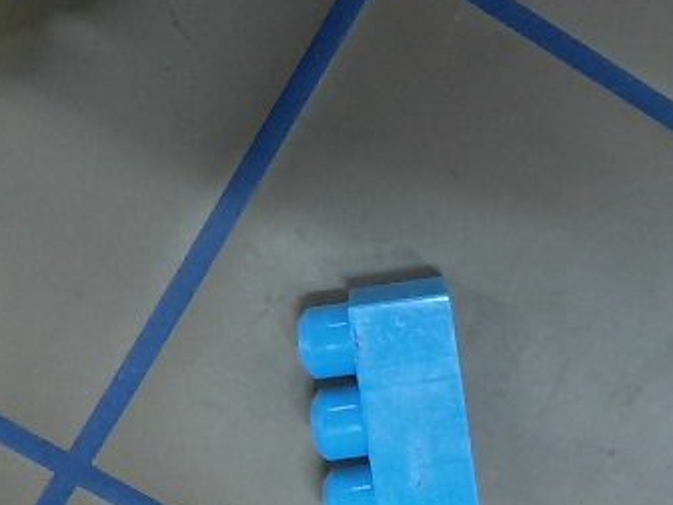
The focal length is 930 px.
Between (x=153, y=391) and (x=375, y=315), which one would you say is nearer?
(x=375, y=315)

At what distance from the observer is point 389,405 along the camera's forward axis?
12.05 inches

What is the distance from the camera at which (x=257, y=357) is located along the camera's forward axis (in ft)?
1.12

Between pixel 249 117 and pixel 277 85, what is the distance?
15mm

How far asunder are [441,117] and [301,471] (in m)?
0.14

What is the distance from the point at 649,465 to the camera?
0.34 metres

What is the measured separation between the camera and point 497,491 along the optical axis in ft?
1.13

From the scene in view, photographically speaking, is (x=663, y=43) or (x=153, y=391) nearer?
(x=663, y=43)

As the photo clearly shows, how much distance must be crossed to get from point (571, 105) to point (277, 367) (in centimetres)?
14.0

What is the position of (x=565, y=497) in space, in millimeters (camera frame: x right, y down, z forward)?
(85, 91, 343)

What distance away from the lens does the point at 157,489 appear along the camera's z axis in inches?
13.86

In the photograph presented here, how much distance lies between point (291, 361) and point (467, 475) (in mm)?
75

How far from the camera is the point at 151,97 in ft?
1.06

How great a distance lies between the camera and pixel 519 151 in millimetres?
319

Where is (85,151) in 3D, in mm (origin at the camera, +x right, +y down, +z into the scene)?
(-85, -35, 328)

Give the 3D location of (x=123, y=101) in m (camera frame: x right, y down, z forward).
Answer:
(-0.072, -0.052, 0.323)

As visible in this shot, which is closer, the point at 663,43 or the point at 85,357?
the point at 663,43

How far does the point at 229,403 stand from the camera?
34.4 cm

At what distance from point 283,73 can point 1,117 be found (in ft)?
0.32

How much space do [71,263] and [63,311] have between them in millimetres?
17

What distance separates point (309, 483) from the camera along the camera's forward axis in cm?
34.8
